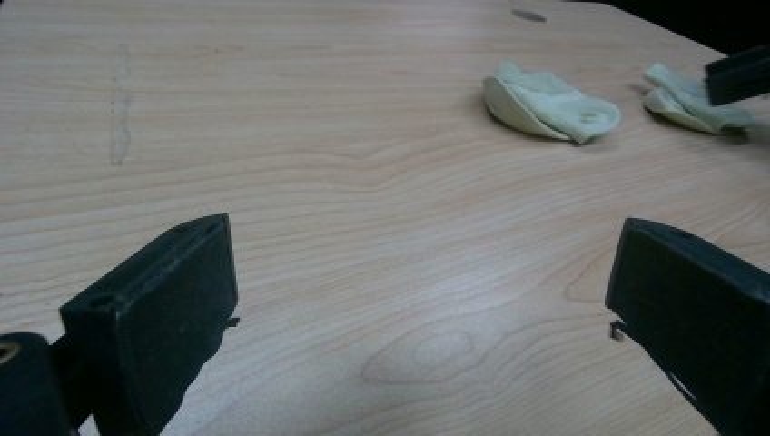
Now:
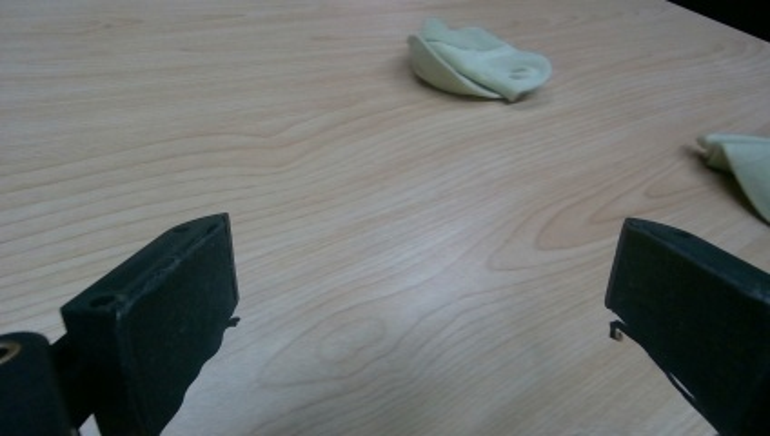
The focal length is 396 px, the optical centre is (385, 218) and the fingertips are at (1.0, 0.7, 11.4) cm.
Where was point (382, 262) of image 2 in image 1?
[466, 282]
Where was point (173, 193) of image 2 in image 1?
[278, 201]
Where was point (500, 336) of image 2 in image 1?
[577, 363]
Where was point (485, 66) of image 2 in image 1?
[556, 109]
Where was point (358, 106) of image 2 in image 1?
[438, 137]
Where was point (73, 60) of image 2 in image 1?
[190, 79]
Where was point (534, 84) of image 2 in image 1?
[604, 129]
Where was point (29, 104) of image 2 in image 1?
[157, 114]
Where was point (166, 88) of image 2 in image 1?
[267, 108]
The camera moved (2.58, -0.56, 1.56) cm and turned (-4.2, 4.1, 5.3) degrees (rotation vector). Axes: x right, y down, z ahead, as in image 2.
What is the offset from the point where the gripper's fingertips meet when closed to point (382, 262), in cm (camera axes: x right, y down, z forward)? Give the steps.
Match in image 1: (466, 282)
Lens distortion: small
Without the rotation = (466, 282) rotated by (4.2, -4.1, -5.3) degrees = (440, 246)
Parallax in x = 440 - 382 = 58 px
Pixels from centre = 440 - 385 = 55 px
Depth = (focal length * move right - pixels from centre * move ahead) / parallax = (396 * 2.58 - 55 * 1.56) / 58 = (1021.68 - 85.8) / 58 = 935.88 / 58 = 16.1 cm
Right of the camera = (x - centre x) * depth / focal length = (382 - 385) * 16.1 / 396 = -0.1 cm
Down from the camera = (y - centre y) * depth / focal length = (262 - 218) * 16.1 / 396 = 1.8 cm
Offset = (right, down, depth) - fingertips = (-0.1, 1.8, 16.1) - (1.0, 0.7, 11.4) = (-1.1, 1.1, 4.7) cm
Between the fingers? no
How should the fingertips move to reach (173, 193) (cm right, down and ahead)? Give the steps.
Match in image 1: (278, 201)
Lens distortion: small
Without the rotation = (278, 201) rotated by (4.2, -4.1, -5.3) degrees = (244, 183)
Parallax in x = 244 - 173 = 71 px
Pixels from centre = 244 - 385 = -141 px
Depth = (focal length * move right - pixels from centre * move ahead) / parallax = (396 * 2.58 - (-141) * 1.56) / 71 = (1021.68 - (-219.96)) / 71 = 1241.64 / 71 = 17.5 cm
Right of the camera = (x - centre x) * depth / focal length = (173 - 385) * 17.5 / 396 = -9.4 cm
Down from the camera = (y - centre y) * depth / focal length = (193 - 218) * 17.5 / 396 = -1.1 cm
Offset = (right, down, depth) - fingertips = (-9.4, -1.1, 17.5) - (1.0, 0.7, 11.4) = (-10.4, -1.8, 6.1) cm
Between the fingers? no
